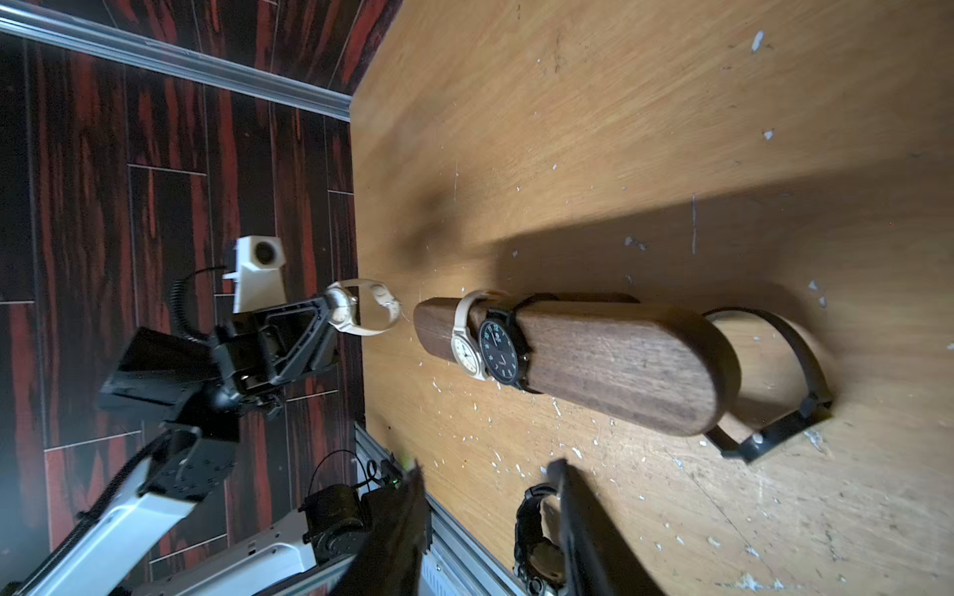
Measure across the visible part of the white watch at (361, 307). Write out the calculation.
Actual size ≈ 6.2 cm
Opposite edges: (331, 312), (399, 301)
Size in pixels = √((399 − 331)² + (312 − 301)²) = 69 px
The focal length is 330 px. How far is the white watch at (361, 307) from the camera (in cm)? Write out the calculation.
Depth = focal length × actual size ÷ size in pixels = 330 × 6.2 ÷ 69 = 29.7 cm
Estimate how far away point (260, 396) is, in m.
0.310
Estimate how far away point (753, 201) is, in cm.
17.1
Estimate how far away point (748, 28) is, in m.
0.169
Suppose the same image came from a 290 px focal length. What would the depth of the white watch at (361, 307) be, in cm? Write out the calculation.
Depth = focal length × actual size ÷ size in pixels = 290 × 6.2 ÷ 69 = 26.1 cm
